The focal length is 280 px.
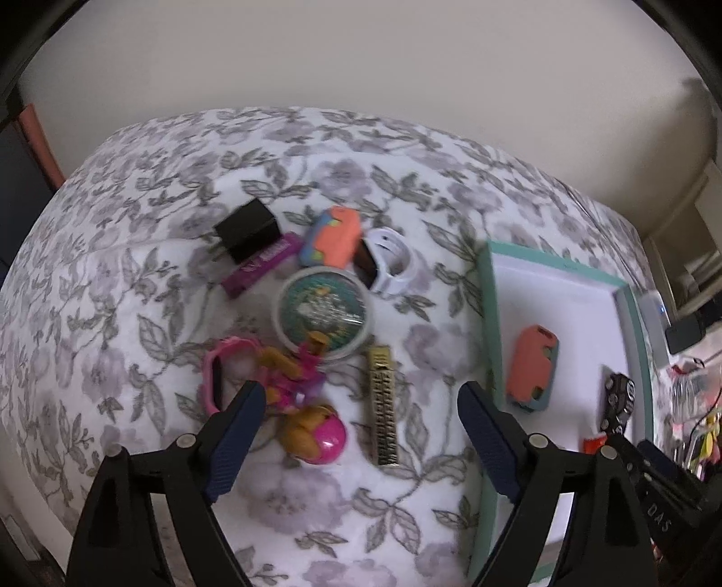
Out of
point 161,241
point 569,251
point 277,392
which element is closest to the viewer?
point 277,392

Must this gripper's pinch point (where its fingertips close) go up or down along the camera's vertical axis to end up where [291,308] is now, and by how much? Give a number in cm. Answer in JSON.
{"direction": "up", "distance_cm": 3.6}

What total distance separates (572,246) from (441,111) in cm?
27.8

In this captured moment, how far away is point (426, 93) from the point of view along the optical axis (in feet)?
1.045

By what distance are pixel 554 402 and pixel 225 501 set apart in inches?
10.95

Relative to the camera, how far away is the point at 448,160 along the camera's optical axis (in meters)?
0.318

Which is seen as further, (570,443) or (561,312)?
(561,312)

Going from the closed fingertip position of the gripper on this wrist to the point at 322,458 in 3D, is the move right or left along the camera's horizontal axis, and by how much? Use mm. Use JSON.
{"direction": "left", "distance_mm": 22}

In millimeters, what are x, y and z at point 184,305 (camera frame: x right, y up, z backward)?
(-156, 4, -211)

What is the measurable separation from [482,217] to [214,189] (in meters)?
0.311

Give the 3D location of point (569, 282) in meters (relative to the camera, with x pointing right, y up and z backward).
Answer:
(0.235, 0.031, -0.246)

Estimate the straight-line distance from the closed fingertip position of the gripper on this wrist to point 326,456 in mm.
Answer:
57

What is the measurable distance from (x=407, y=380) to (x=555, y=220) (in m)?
0.302

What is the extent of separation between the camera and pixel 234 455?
0.248 feet

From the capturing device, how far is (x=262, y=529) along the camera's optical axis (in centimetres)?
14.2

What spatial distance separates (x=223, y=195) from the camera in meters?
0.270

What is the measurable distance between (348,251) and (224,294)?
0.112m

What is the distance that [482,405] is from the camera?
90 mm

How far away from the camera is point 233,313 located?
0.695 feet

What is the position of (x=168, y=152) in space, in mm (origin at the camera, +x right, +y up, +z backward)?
(-312, 258, -318)

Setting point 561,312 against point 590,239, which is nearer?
point 561,312

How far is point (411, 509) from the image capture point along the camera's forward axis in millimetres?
157

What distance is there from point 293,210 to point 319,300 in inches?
4.90

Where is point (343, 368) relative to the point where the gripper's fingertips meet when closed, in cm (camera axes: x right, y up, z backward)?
(-1.2, -0.8, -6.9)

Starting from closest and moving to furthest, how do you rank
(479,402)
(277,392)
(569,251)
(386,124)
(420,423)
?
(479,402)
(277,392)
(420,423)
(569,251)
(386,124)

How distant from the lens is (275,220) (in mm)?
222

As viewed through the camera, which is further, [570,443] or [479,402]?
[570,443]
